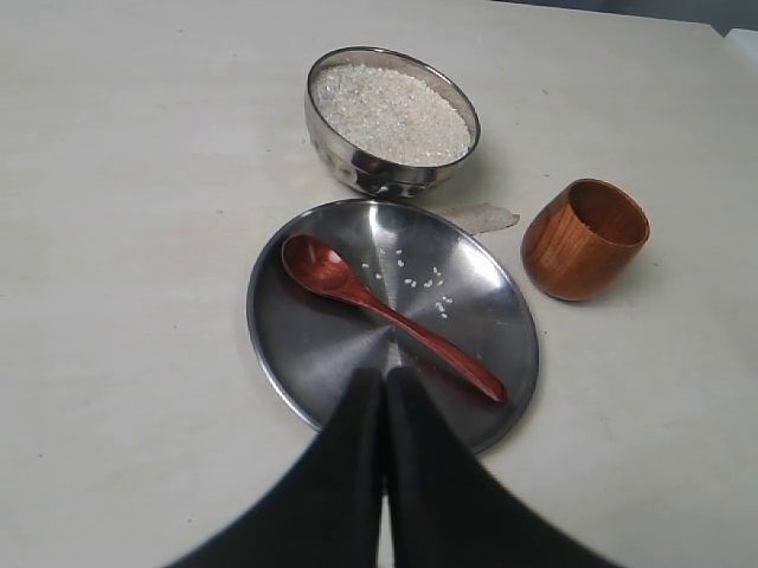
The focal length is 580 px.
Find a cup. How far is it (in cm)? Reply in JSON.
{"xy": [588, 233], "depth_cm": 41.5}
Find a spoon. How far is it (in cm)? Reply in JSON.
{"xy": [312, 260], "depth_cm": 40.2}
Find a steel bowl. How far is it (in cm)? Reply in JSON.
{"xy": [374, 176], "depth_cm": 41.9}
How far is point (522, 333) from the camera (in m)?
0.43
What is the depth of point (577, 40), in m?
0.77
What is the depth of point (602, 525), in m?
0.36
